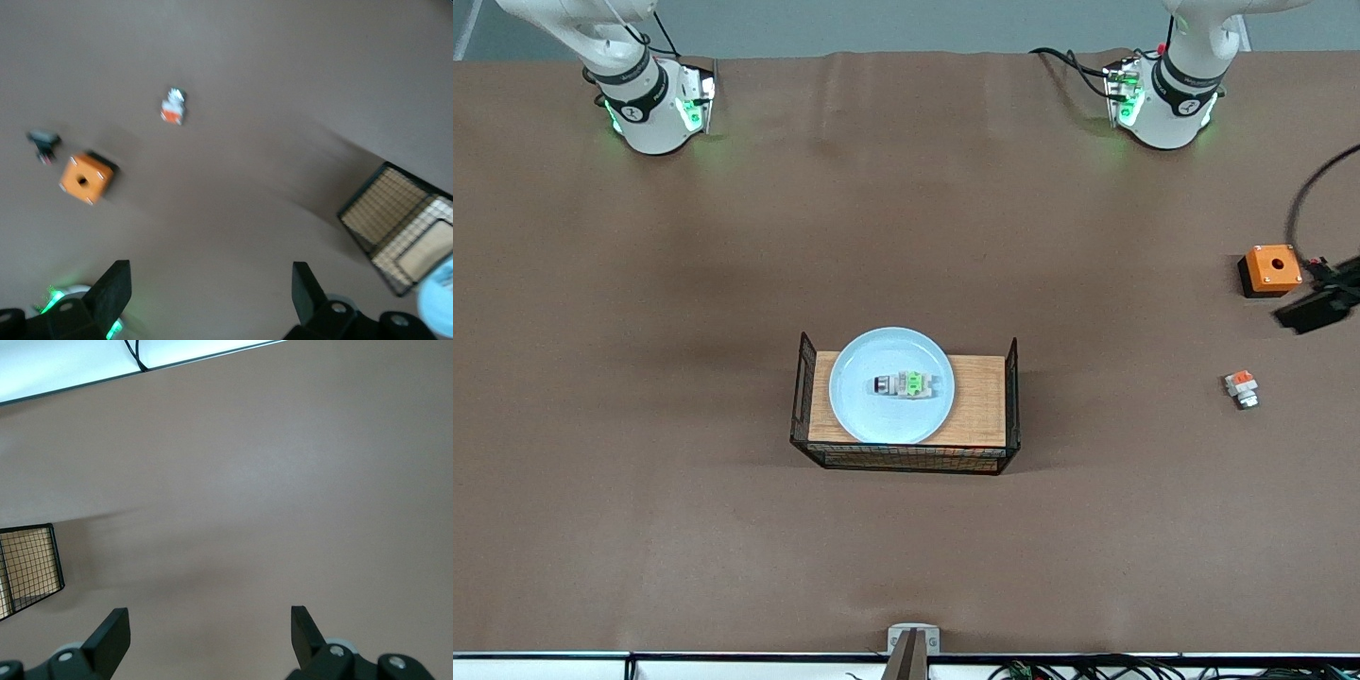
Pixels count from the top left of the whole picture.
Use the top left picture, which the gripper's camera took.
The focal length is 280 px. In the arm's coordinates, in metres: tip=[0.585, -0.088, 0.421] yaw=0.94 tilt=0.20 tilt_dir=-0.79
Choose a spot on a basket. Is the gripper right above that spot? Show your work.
Basket: at (400, 227)
Where the gripper would land: (230, 145)
Gap right in the picture ~ 0.285 m
Gap up in the picture ~ -0.111 m
Picture right, in the arm's axes = (cos(yaw), sin(yaw)) = (cos(0.94), sin(0.94)) = (0.590, 0.808)
Picture up, in the arm's axes = (-sin(yaw), cos(yaw)) = (-0.808, 0.590)
Move = gap right * picture right + gap up * picture up = 0.285 * (0.590, 0.808) + (-0.111) * (-0.808, 0.590) = (0.258, 0.165) m
New position = tip + move = (0.585, -0.088) + (0.258, 0.165) = (0.843, 0.077) m
Distance to move = sqrt(0.258**2 + 0.165**2) = 0.306 m
Lined up (within 0.02 m)? 0.306 >= 0.02, so no
